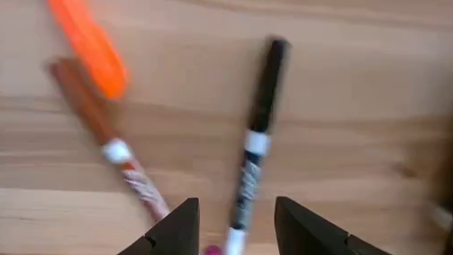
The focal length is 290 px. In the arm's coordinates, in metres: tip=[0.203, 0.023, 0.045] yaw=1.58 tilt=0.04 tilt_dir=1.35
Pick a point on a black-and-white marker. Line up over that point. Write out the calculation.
Black-and-white marker: pixel (252, 154)
Where the gripper would land: (227, 151)
Offset right in the image ≈ 0.013 m
Offset up in the image ≈ 0.001 m
Image right, in the arm's axes = (cos(yaw), sin(yaw)) = (cos(1.58), sin(1.58)) = (-0.009, 1.000)
Image up, in the arm's axes = (-sin(yaw), cos(yaw)) = (-1.000, -0.009)
Move = offset right × image right + offset up × image up = 0.013 × (-0.009, 1.000) + 0.001 × (-1.000, -0.009) = (-0.001, 0.013) m
New position = tip + move = (0.203, 0.023) + (-0.001, 0.013) = (0.202, 0.036) m
Distance to move = √((-0.001)² + 0.013²) = 0.013 m
Already lined up (within 0.02 m)? 0.013 < 0.02, so yes
